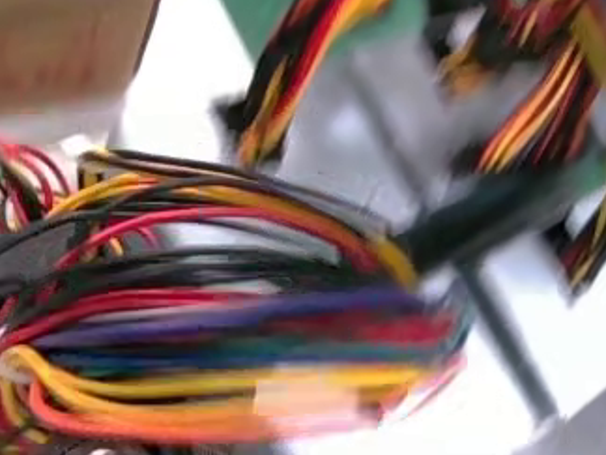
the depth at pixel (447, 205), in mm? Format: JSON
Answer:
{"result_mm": 285}
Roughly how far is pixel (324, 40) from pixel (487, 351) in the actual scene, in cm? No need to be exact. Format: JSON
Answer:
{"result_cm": 13}
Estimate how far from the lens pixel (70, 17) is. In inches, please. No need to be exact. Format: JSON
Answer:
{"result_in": 18}
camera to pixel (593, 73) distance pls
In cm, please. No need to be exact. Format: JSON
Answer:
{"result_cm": 27}
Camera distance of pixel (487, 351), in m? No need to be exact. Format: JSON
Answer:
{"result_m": 0.29}
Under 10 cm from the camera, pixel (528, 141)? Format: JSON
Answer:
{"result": false}
